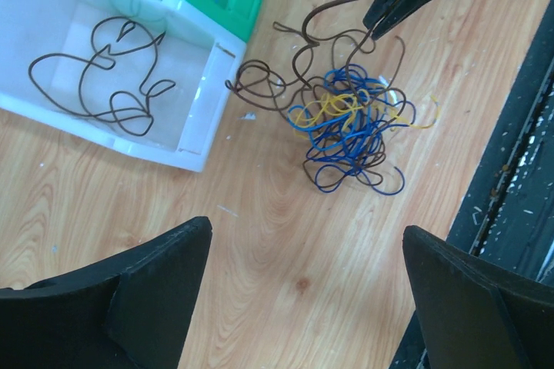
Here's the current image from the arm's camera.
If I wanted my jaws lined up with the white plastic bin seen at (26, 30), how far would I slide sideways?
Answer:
Left 9.2 inches
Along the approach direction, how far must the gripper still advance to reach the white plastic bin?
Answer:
Around 7.3 inches
